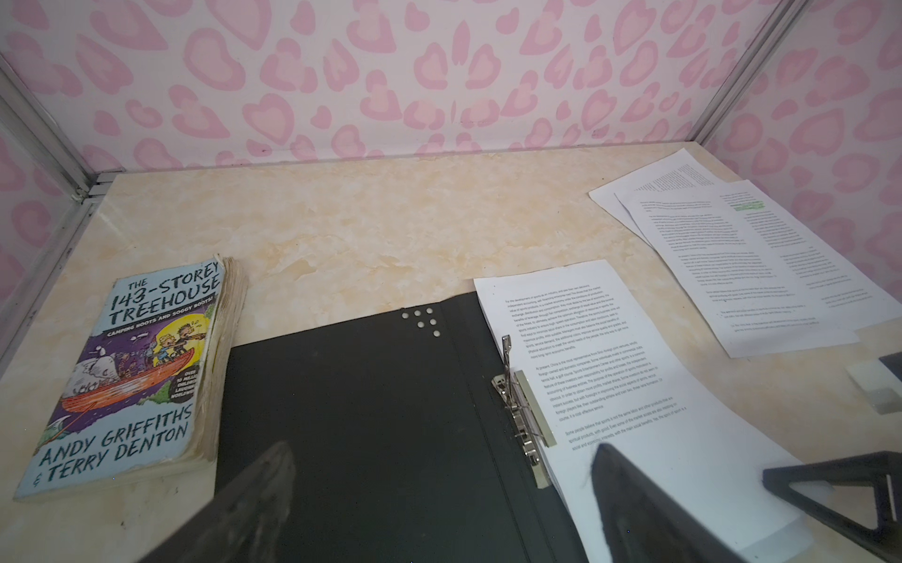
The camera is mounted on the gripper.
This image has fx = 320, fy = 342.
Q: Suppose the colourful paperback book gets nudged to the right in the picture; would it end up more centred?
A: Yes
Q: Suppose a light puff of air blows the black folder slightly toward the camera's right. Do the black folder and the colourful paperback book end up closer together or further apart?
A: Further apart
